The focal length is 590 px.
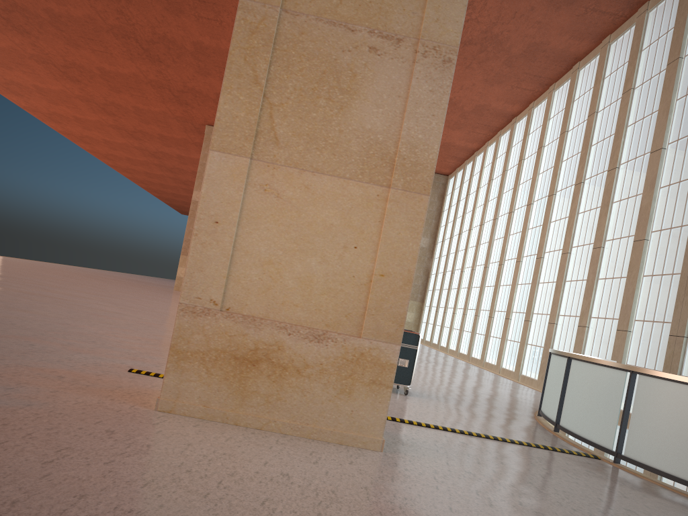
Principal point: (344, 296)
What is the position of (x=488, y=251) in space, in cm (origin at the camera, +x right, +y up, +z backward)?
(1032, 323, -4236)

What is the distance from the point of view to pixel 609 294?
2434 cm

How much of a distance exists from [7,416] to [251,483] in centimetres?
280

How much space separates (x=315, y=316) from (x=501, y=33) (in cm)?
2825

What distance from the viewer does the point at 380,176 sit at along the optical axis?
8.06m

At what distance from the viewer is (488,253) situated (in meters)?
42.3

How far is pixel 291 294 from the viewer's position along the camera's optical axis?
799 cm

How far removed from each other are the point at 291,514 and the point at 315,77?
18.5 feet

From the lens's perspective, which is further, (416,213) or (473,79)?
(473,79)

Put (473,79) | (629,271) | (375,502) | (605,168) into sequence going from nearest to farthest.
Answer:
(375,502) < (629,271) < (605,168) < (473,79)

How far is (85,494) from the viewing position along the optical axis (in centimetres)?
463

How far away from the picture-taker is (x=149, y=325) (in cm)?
1911

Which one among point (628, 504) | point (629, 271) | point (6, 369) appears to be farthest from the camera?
point (629, 271)

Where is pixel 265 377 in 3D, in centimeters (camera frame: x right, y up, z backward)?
(-105, -108, -794)

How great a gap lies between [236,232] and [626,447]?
764 centimetres

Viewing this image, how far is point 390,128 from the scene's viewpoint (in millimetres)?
8073

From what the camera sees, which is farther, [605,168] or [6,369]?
[605,168]

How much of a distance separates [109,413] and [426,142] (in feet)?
17.6

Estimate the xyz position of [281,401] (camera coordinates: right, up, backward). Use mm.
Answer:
(-830, -1396, -7945)

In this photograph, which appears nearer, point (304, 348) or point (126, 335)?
point (304, 348)

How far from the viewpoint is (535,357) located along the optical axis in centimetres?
3077

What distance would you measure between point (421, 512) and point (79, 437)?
3.53 metres

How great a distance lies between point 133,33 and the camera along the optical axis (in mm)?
40807
